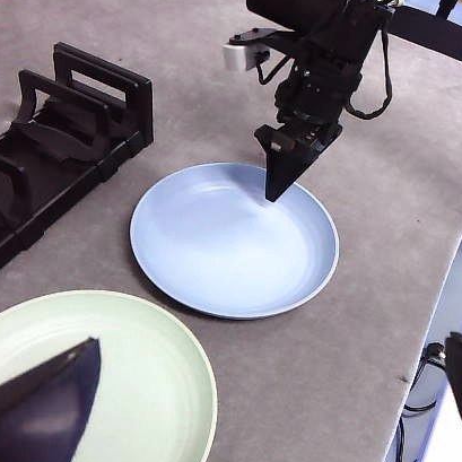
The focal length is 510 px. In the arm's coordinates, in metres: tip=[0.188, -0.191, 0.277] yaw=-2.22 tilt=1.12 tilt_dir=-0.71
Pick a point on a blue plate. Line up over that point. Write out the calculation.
Blue plate: at (220, 249)
Spot straight below the gripper: below the picture
Error right in the picture ≈ -0.022 m
Error up in the picture ≈ 0.278 m
Picture right, in the arm's axes = (cos(yaw), sin(yaw)) = (cos(-2.22), sin(-2.22)) = (-0.605, -0.797)
Picture up, in the arm's axes = (-sin(yaw), cos(yaw)) = (0.797, -0.605)
Move = error right × picture right + error up × picture up = -0.022 × (-0.605, -0.797) + 0.278 × (0.797, -0.605) = (0.235, -0.151) m
Target = tip + move = (0.188, -0.191) + (0.235, -0.151) = (0.423, -0.342) m
Length of the move = √(0.235² + (-0.151)²) = 0.279 m
Already lined up (within 0.02 m)? 0.279 ≥ 0.02, so no
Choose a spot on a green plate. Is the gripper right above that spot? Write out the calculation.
Green plate: at (140, 394)
Spot straight below the gripper: below the picture
Error right in the picture ≈ -0.072 m
Error up in the picture ≈ 0.120 m
Picture right, in the arm's axes = (cos(yaw), sin(yaw)) = (cos(-2.22), sin(-2.22)) = (-0.605, -0.797)
Picture up, in the arm's axes = (-sin(yaw), cos(yaw)) = (0.797, -0.605)
Move = error right × picture right + error up × picture up = -0.072 × (-0.605, -0.797) + 0.120 × (0.797, -0.605) = (0.139, -0.015) m
Target = tip + move = (0.188, -0.191) + (0.139, -0.015) = (0.327, -0.206) m
Length of the move = √(0.139² + (-0.015)²) = 0.140 m
Lined up (within 0.02 m)? 0.140 ≥ 0.02, so no
